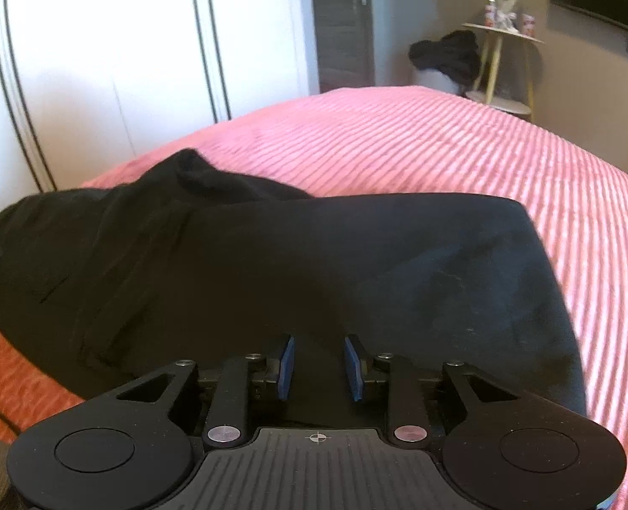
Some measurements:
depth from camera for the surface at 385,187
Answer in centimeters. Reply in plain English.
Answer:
The surface at 385,187 lies at roughly 29.1 centimeters from the camera.
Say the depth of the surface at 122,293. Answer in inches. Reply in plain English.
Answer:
In camera coordinates, the surface at 122,293 has a depth of 7.1 inches.
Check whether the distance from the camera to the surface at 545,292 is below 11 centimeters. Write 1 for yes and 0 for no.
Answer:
0
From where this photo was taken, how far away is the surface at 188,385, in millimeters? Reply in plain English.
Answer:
In this image, the depth of the surface at 188,385 is roughly 76 millimeters.
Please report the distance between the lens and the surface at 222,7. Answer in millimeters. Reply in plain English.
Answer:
The range from the camera to the surface at 222,7 is 934 millimeters.
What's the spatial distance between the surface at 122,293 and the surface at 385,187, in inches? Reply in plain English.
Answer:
The estimated distance from the surface at 385,187 to the surface at 122,293 is 9.5 inches.
